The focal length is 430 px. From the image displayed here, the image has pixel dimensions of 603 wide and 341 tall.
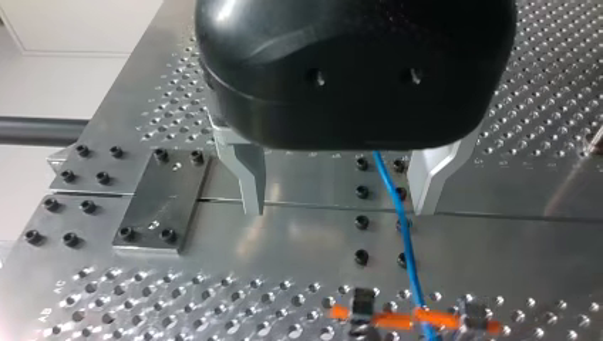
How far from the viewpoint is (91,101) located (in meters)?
1.52

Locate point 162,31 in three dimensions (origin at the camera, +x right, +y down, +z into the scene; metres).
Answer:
(-0.168, -0.178, 0.508)

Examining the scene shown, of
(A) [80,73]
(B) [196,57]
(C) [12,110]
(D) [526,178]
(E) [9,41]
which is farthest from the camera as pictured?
(E) [9,41]

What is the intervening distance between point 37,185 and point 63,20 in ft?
2.19

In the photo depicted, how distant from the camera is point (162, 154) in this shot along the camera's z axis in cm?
36.3

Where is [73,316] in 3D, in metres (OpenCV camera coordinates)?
(-0.151, 0.086, 0.281)

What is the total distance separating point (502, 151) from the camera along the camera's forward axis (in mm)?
371

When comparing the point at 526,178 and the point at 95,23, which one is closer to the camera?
the point at 526,178

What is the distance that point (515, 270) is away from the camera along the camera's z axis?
29.7 cm

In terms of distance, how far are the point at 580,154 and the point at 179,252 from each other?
1.109 ft

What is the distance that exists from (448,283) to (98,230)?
25.5cm

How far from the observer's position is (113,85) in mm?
441

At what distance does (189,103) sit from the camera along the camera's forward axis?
422 millimetres

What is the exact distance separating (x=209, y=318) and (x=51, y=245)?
13.7cm

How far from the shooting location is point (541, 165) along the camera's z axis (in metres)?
0.36

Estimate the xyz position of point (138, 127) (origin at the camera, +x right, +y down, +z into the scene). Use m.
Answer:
(-0.155, -0.053, 0.401)

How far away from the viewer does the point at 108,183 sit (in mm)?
356

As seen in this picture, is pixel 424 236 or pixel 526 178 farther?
pixel 526 178

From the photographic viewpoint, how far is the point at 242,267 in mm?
302

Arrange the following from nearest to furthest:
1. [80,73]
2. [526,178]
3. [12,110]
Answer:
[526,178], [12,110], [80,73]

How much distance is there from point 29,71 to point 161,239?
170.3cm

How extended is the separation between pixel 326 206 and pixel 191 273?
0.11m

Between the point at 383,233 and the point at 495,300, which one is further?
the point at 383,233
